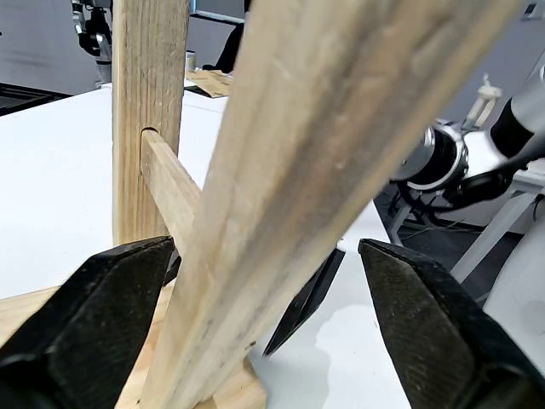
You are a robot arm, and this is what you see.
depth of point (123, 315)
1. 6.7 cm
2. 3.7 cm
1
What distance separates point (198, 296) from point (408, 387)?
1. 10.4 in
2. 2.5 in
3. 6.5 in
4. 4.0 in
2
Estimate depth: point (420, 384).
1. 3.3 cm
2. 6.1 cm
2
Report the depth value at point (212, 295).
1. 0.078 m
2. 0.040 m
1
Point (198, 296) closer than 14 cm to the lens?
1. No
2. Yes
2
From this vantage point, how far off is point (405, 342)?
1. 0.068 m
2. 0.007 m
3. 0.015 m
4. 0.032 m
1
